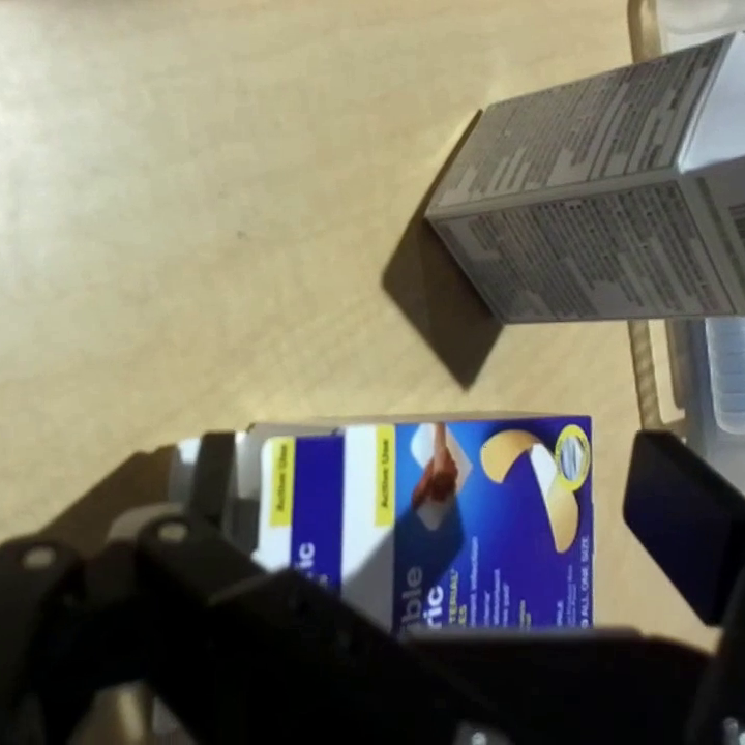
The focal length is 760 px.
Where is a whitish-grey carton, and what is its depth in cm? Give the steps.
Location: (582, 206)
Opposite edges: (677, 51), (701, 315)
Apparent size = sqrt((701 - 677)^2 + (315 - 51)^2) = 265 px
Real size ≈ 6.7 cm
Depth = focal length * real size / apparent size = 760 * 6.7 / 265 = 19.2 cm
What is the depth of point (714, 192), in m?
0.17
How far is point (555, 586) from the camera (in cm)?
20.7
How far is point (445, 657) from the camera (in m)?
0.09
